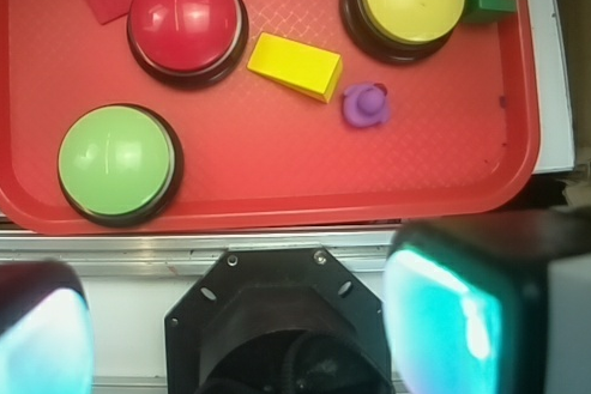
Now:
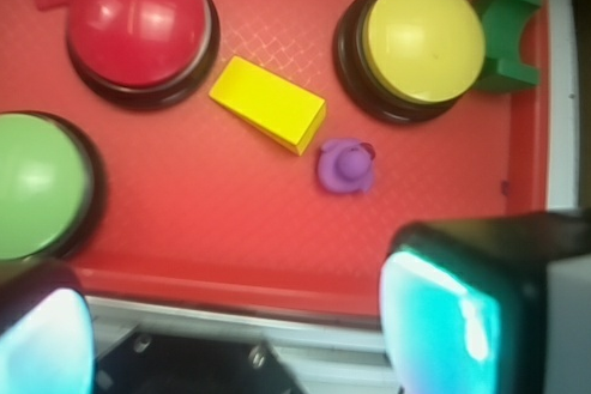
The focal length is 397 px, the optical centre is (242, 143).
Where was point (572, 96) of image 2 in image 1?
[553, 15]
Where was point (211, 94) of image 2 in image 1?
[249, 66]
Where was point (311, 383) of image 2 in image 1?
[364, 274]
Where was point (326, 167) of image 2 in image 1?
[350, 108]
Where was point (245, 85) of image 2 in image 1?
[274, 55]
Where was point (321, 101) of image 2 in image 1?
[338, 56]
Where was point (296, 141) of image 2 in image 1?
[323, 92]
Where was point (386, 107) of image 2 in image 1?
[391, 52]
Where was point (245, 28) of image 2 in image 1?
[266, 8]
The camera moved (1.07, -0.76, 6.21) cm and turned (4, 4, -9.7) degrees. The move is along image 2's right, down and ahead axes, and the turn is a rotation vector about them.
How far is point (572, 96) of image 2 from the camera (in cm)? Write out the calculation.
Match in image 1: (553, 15)
Lens distortion: too large to triangulate
Depth ≈ 27.3 cm
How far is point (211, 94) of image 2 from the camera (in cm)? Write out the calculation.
Match in image 1: (249, 66)
Lens distortion: small
Without the rotation = (249, 66) rotated by (-4, -4, 9.7) degrees = (232, 94)
Parallax in x = 232 - 211 = 21 px
Pixels from centre = 232 - 242 = -10 px
Depth = (focal length × move right - pixels from centre × move ahead) / parallax = (397 × 1.07 - (-10) × 6.21) / 21 = (424.79 - (-62.1)) / 21 = 486.89 / 21 = 23.2 cm
